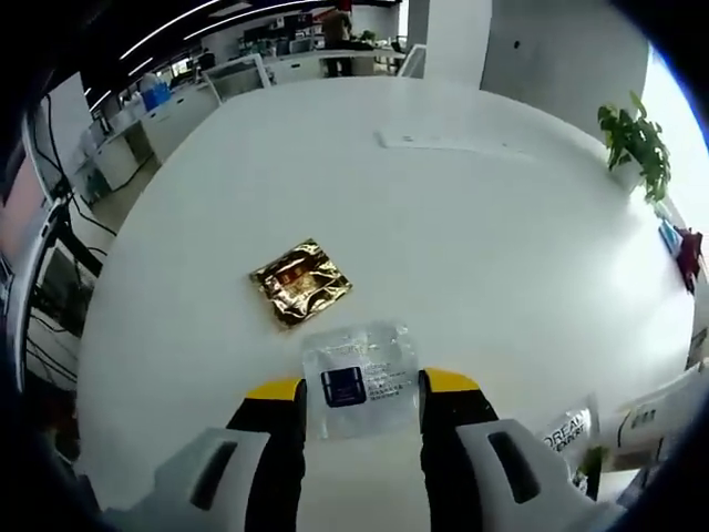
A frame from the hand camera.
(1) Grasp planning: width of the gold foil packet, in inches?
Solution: 2.3 inches
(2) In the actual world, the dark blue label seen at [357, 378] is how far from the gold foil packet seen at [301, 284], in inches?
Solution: 3.6 inches
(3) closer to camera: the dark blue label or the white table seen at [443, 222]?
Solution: the dark blue label
